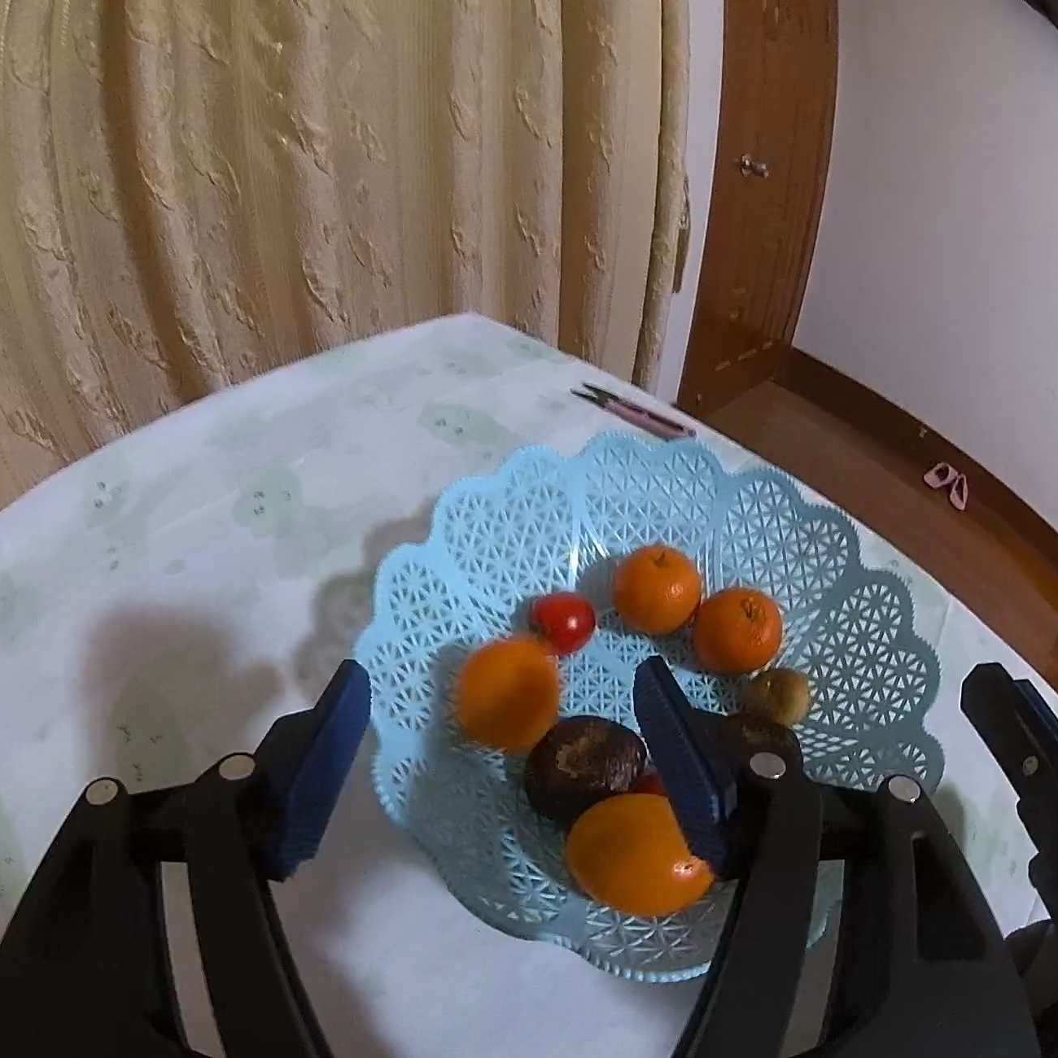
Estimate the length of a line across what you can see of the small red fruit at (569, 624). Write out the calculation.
Real size ≈ 2.6 cm
Edges: (541, 596), (586, 641)
Size in pixels = √((586 - 541)² + (641 - 596)²) = 64 px
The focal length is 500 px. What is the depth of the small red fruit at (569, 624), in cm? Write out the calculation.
Depth = focal length · real size / size in pixels = 500 · 2.6 / 64 = 20.3 cm
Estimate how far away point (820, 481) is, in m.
1.539
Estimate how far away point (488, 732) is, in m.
0.153
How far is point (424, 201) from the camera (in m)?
0.583
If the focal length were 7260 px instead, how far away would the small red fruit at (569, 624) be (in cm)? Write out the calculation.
Depth = focal length · real size / size in pixels = 7260 · 2.6 / 64 = 294.9 cm
